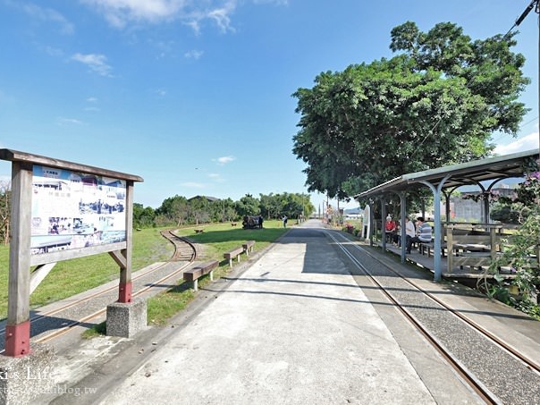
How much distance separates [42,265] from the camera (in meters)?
2.82

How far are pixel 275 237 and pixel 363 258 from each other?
9492 mm

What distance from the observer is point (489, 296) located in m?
5.77

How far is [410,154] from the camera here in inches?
586

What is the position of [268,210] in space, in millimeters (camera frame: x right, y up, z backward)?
(-336, -2113, -75062)

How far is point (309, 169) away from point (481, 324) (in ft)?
61.8

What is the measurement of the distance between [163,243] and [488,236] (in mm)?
15677

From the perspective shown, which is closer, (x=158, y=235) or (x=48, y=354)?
(x=48, y=354)

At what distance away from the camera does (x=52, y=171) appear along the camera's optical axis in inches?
112

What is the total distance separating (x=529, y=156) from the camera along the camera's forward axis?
618cm

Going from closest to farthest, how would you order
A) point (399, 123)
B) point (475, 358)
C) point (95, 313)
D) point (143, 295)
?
point (475, 358)
point (95, 313)
point (143, 295)
point (399, 123)

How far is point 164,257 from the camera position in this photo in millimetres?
11737

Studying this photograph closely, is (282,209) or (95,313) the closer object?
(95,313)

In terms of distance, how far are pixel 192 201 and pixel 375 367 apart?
47756 mm

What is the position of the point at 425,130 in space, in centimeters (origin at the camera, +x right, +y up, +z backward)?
(762, 356, -1409)

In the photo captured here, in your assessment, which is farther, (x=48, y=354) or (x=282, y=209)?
(x=282, y=209)

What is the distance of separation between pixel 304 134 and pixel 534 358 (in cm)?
1547

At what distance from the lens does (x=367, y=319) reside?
448 cm

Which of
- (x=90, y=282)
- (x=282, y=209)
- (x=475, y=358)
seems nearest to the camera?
(x=475, y=358)

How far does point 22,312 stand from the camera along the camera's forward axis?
2.52 metres

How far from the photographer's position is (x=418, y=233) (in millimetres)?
10563

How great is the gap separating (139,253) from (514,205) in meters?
13.8

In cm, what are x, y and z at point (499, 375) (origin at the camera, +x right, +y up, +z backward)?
(233, -175, -292)
